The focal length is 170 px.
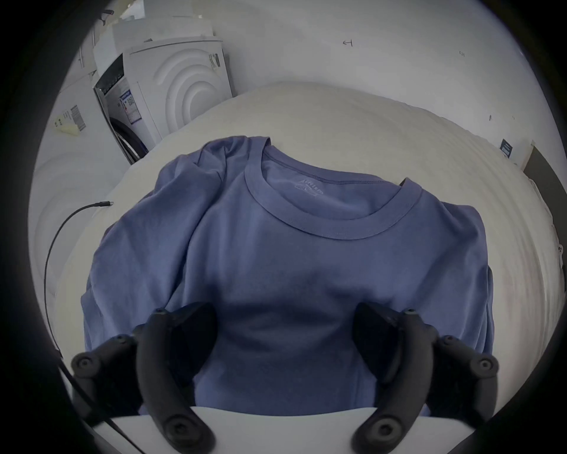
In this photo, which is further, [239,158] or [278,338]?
[239,158]

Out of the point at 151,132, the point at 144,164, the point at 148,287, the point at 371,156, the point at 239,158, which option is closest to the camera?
the point at 148,287

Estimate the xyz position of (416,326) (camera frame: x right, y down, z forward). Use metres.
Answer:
(0.072, 0.053, 0.061)

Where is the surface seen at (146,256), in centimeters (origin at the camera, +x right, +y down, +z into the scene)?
(-14.8, 3.1, 14.0)

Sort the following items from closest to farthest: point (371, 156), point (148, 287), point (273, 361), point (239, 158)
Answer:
point (273, 361) < point (148, 287) < point (371, 156) < point (239, 158)

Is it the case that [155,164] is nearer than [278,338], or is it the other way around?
[278,338]

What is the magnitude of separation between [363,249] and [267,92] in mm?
615

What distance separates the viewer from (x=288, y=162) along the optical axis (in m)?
0.168

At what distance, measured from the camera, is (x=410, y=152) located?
0.619ft

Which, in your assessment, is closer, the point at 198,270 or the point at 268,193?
the point at 198,270

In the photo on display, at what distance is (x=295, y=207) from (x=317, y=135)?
5.04 inches

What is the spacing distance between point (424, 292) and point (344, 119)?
297mm

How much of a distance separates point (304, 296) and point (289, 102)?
425mm

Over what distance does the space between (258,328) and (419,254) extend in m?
0.167

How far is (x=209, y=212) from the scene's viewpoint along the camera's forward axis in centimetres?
16.9

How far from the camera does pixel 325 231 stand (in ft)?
0.507

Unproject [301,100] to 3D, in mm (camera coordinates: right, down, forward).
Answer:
(44, -325, 349)

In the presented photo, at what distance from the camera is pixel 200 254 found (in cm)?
14.5

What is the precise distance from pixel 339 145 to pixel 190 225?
205mm

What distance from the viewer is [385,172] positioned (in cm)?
16.2

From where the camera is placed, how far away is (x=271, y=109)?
1.020ft

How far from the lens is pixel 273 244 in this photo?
152 millimetres

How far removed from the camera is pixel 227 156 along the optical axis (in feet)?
0.738
